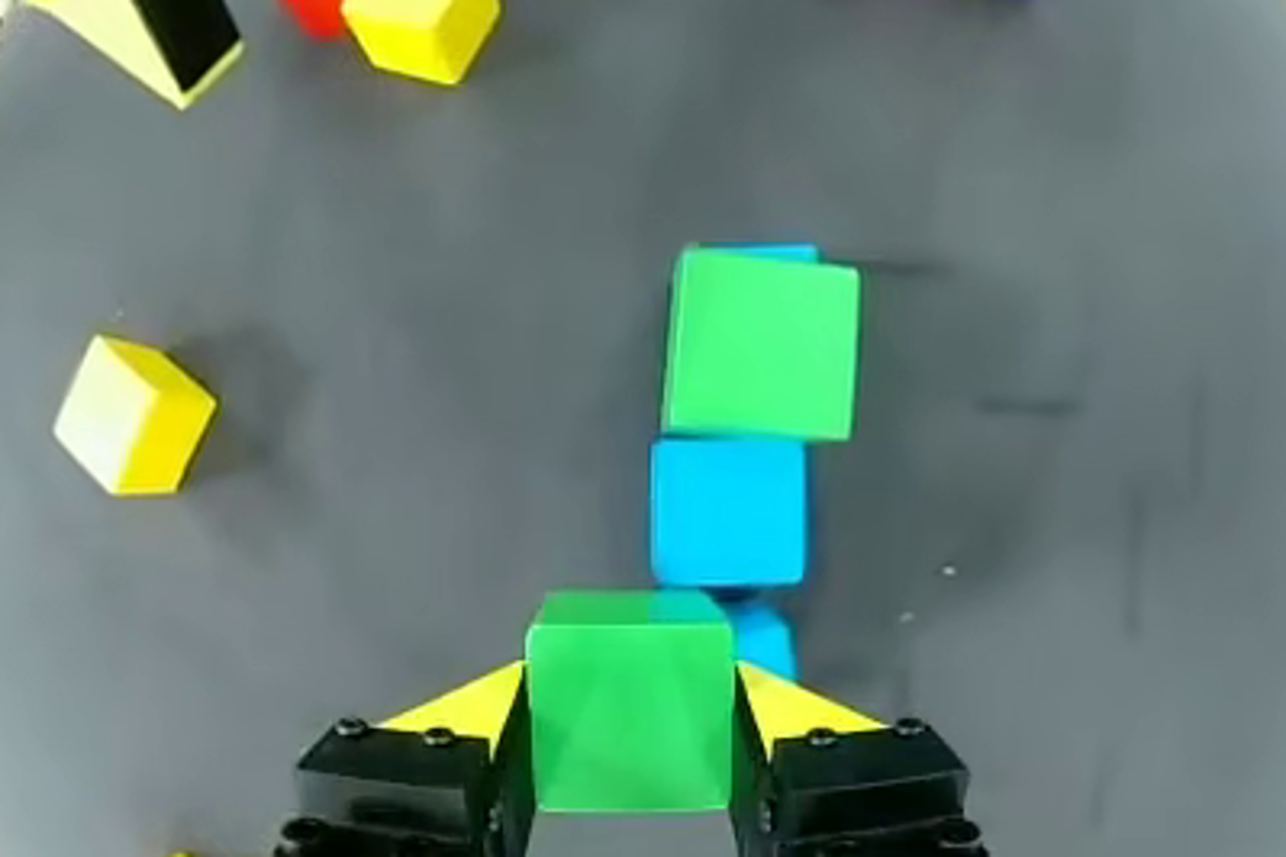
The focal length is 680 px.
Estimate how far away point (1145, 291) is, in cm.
17.7
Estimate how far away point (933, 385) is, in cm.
17.1
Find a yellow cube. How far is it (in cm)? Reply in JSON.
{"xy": [423, 4], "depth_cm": 14.0}
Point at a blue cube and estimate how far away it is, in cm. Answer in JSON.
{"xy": [723, 494], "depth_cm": 13.7}
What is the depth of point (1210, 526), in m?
0.17
